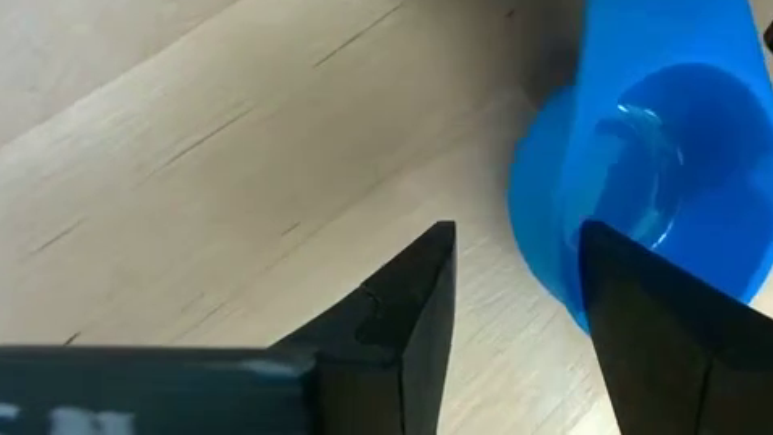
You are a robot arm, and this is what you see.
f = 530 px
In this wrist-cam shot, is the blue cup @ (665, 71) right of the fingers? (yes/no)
yes
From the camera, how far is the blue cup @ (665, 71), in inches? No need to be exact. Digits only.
4
